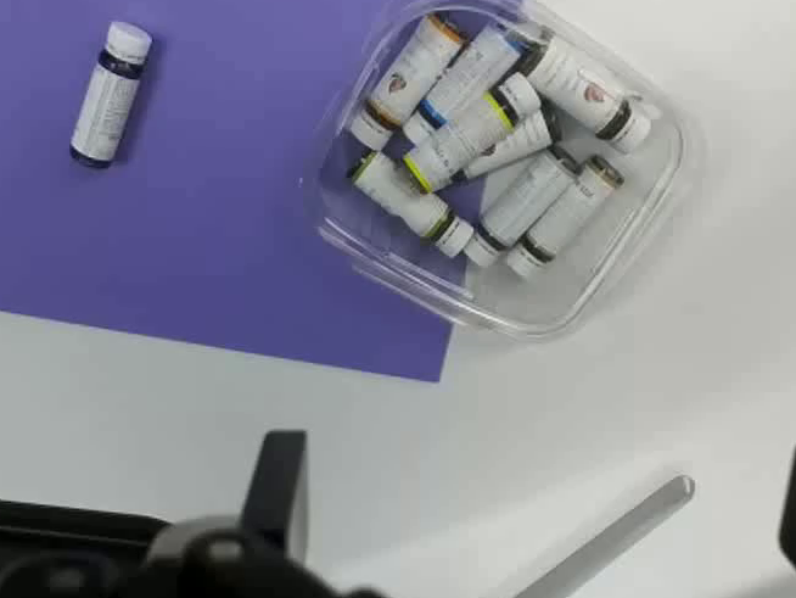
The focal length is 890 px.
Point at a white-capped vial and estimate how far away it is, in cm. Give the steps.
Position in the image: (578, 202)
Opposite edges: (515, 272), (610, 166)
Size in the image = sqrt((610 - 515)**2 + (272 - 166)**2) = 142 px
Actual size ~ 8.0 cm
Depth = focal length * actual size / size in the image = 890 * 8.0 / 142 = 50.1 cm
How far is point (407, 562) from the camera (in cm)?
68.2
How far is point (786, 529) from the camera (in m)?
0.158
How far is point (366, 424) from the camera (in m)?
0.619
